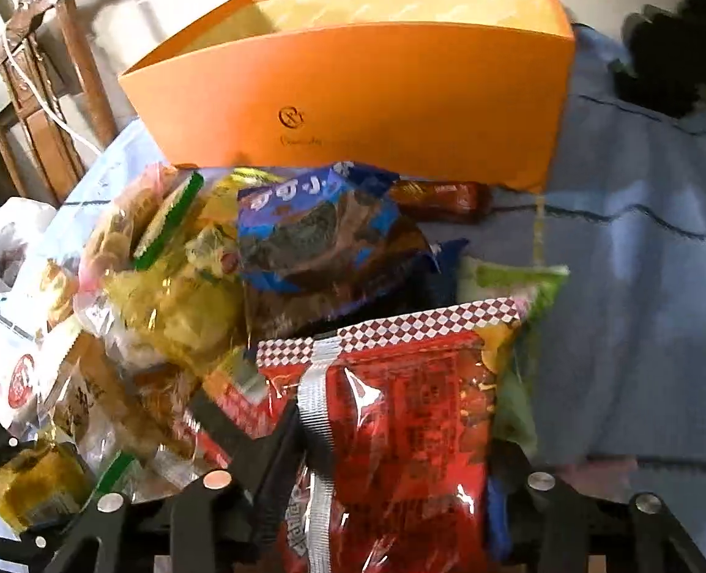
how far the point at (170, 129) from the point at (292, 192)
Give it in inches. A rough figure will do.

7 in

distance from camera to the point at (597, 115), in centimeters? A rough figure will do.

26 cm

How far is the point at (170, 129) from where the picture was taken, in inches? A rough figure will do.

11 in

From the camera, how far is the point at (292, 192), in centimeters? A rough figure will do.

17 cm

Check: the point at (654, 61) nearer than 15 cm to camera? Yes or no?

no

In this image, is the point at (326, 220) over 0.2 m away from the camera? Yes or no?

no

